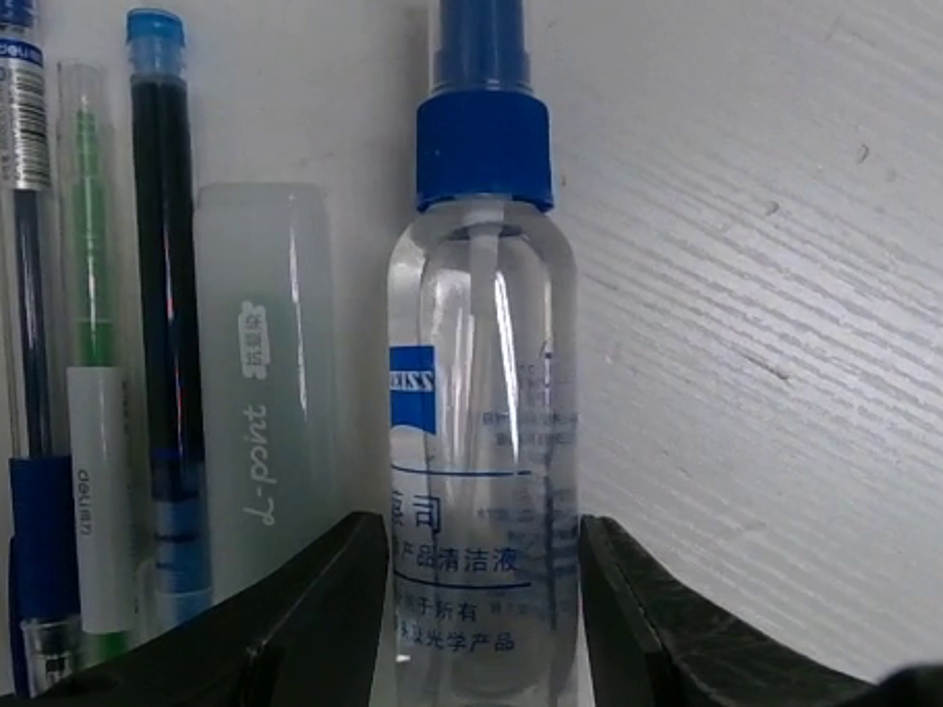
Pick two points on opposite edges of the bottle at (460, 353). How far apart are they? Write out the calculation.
True span ≈ 3.1 cm
Edge pixels: (388, 354), (575, 352)
Span in pixels = sqrt((575 - 388)^2 + (354 - 352)^2) = 187 px
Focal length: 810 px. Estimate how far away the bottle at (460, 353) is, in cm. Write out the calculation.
Distance = focal length * true span / span in pixels = 810 * 3.1 / 187 = 13.4 cm
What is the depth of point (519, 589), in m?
0.130
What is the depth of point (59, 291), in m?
0.145
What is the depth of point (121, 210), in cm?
14.6
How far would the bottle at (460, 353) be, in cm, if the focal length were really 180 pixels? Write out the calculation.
Distance = focal length * true span / span in pixels = 180 * 3.1 / 187 = 3.0 cm
